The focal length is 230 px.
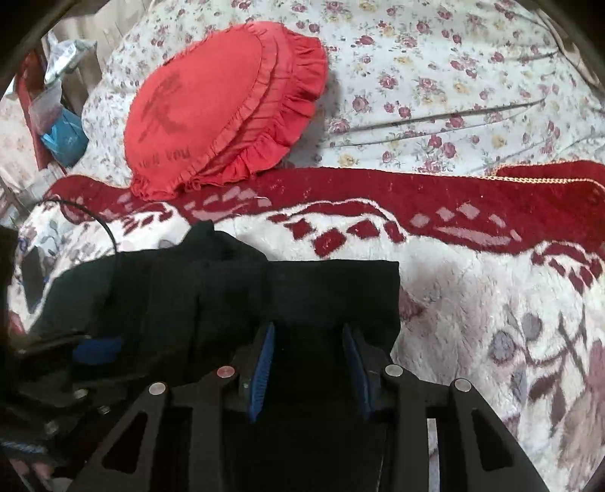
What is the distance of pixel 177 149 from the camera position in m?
0.270

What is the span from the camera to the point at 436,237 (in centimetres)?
17.3

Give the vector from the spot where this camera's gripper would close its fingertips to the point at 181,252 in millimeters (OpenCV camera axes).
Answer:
(-85, -48, 16)

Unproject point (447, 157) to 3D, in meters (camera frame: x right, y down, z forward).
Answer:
(0.220, -0.171, 0.281)

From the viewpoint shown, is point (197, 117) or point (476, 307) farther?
point (197, 117)

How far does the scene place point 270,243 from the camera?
0.633 ft

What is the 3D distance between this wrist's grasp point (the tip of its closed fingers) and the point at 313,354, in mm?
17

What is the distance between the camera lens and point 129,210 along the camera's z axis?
304 millimetres

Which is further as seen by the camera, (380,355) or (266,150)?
(266,150)

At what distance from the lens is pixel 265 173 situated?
0.932 feet

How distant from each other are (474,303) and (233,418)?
153 mm

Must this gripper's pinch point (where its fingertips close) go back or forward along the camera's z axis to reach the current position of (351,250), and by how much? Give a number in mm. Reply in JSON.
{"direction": "forward", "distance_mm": 44}

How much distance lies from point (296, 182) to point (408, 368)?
0.222m

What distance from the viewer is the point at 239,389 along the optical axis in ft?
0.237

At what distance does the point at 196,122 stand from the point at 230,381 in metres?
0.324

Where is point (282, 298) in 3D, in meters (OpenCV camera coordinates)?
(-0.011, 0.016, 0.121)

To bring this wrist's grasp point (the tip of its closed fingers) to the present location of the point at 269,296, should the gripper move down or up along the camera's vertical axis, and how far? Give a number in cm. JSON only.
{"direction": "up", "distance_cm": 2.2}

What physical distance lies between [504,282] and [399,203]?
0.125 metres

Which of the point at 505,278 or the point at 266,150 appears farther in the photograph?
the point at 266,150

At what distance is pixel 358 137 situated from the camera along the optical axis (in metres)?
0.308

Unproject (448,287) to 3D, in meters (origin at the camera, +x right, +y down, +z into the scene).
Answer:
(0.101, 0.013, 0.140)

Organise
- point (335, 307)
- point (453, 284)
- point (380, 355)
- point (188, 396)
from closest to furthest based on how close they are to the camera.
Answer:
point (188, 396), point (380, 355), point (335, 307), point (453, 284)

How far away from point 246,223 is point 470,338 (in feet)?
0.675

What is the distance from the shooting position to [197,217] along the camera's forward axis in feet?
0.802

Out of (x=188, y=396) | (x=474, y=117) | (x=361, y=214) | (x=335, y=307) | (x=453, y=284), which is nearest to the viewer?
(x=188, y=396)

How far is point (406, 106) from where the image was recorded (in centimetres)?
26.1

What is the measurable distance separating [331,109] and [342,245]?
25.2 cm
